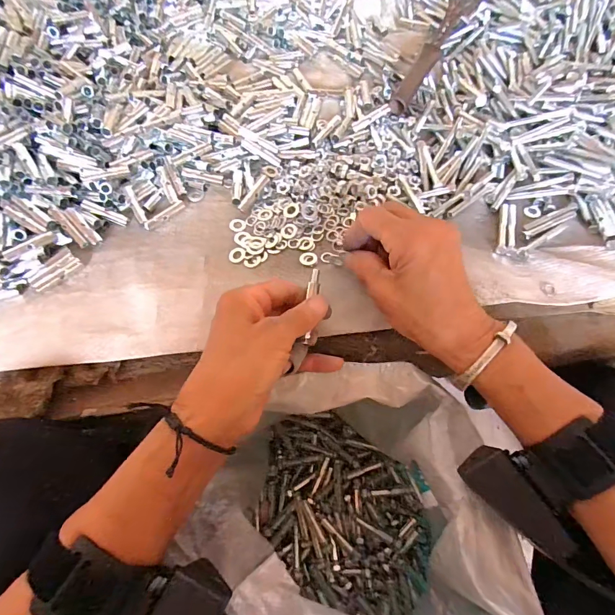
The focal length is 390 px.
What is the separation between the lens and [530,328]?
0.334 m

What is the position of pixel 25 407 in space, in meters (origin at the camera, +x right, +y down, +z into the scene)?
(-0.228, 0.081, 0.314)

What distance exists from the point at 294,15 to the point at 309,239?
0.347 m

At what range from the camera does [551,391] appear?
0.242 m

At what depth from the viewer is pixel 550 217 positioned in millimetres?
359

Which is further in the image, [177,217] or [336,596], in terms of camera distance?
[336,596]

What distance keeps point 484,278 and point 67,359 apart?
0.346 meters

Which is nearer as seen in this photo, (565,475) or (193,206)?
(565,475)

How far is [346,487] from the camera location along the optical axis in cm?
44.7

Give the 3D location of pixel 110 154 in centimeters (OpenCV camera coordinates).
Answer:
(-19.6, -15.3, 38.5)

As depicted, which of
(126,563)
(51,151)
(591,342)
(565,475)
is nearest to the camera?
(126,563)

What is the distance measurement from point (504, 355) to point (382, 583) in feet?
1.034

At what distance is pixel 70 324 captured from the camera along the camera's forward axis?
0.328 meters

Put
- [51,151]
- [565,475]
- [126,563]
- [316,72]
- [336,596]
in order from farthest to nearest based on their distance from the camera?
[316,72] > [336,596] > [51,151] > [565,475] > [126,563]

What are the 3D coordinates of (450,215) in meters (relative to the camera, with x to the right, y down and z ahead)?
(0.132, -0.085, 0.357)

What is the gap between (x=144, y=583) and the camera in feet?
0.691

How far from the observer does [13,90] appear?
1.250ft

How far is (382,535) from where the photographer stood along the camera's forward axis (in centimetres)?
40.4

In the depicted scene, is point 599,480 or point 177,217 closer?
point 599,480

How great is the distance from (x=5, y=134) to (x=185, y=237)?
7.41 inches

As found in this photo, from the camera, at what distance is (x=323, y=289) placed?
0.334 metres

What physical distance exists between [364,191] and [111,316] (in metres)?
0.255

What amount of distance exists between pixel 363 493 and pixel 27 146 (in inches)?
19.09
